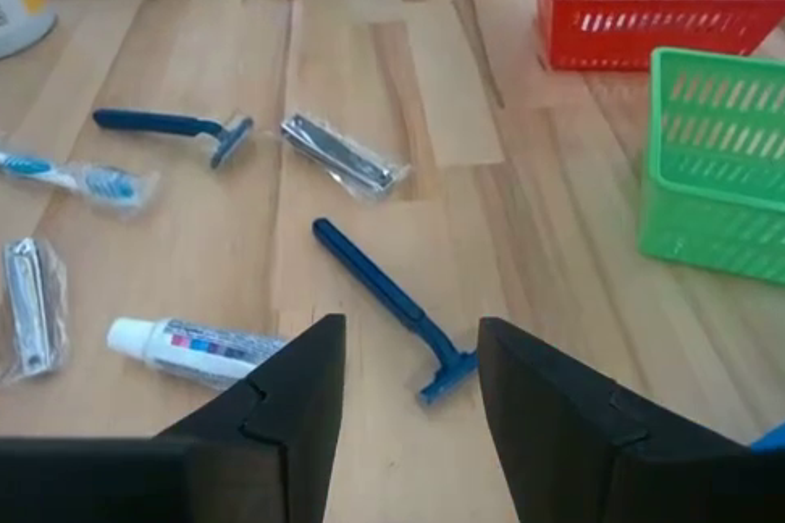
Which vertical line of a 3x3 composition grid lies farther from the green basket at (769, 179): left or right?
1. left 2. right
1. left

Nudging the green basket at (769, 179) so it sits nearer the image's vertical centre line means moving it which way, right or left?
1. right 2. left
2. left

